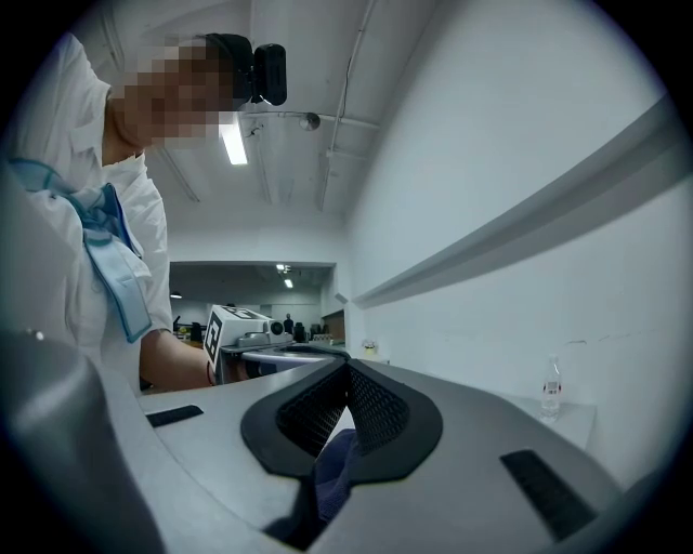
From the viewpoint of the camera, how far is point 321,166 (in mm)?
2062

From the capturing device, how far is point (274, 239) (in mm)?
2542

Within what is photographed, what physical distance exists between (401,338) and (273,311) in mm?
4135

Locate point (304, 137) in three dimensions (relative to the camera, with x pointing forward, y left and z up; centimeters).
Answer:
(158.4, 50.8, 172.5)

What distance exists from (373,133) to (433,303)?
185.0 cm

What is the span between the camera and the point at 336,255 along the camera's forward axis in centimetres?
269.1

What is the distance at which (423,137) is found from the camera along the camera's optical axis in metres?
0.78

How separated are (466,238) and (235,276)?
5386mm

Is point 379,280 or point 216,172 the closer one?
point 379,280

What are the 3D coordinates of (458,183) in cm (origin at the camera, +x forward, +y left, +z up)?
(61.2, -52.4, 45.2)

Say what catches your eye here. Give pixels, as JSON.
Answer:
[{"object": "cloth", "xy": [336, 472]}]

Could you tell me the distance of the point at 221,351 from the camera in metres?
0.15

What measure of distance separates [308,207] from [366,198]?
1.44 m

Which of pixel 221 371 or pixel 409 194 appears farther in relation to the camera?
pixel 409 194

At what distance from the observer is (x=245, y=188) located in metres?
2.33

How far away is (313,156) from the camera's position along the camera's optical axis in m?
1.89

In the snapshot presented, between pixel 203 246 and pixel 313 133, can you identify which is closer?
pixel 313 133

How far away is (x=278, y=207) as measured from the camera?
2.68m
